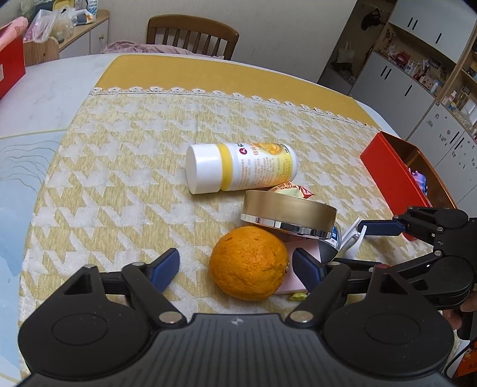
the white-and-yellow bottle maximum length	110 mm
shallower of the round gold tin and the white-and-yellow bottle	the round gold tin
width (the round gold tin)	24 mm
depth to the wooden chair	853 mm
range to the yellow-and-white checked cloth	206 mm
